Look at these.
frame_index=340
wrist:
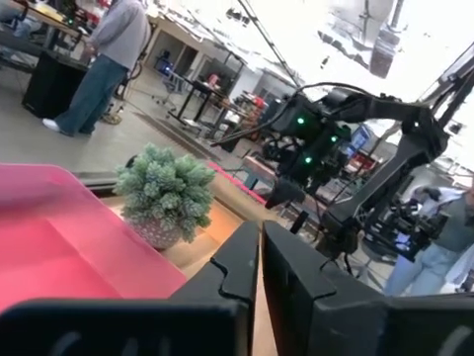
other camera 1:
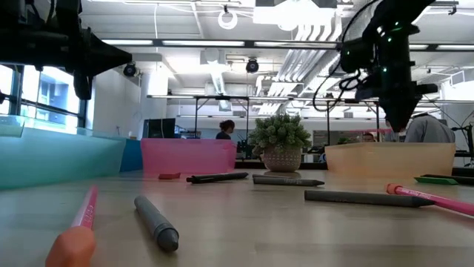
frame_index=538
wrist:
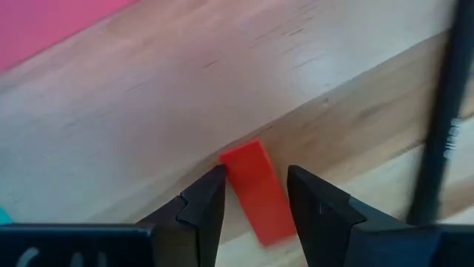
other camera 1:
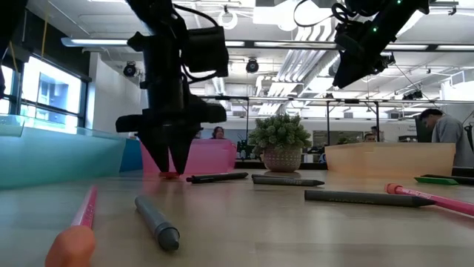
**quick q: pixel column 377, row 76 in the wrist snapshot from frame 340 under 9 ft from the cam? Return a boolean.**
False

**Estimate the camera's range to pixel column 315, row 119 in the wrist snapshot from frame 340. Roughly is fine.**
~2 ft.

